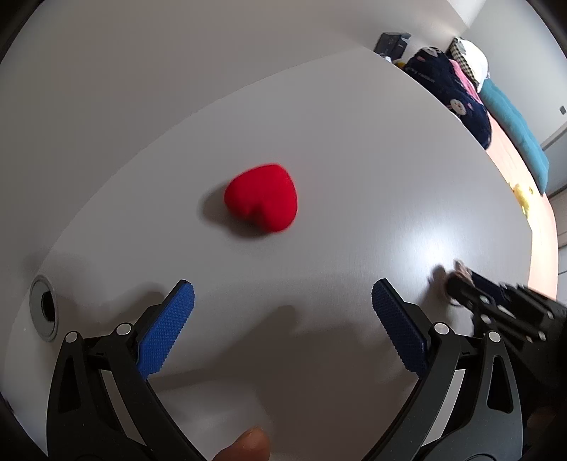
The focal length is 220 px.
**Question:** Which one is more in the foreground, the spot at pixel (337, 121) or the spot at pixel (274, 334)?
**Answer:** the spot at pixel (274, 334)

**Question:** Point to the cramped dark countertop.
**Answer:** not in frame

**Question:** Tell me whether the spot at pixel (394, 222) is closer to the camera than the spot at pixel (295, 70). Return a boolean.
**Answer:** true

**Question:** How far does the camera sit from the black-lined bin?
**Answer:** not in the image

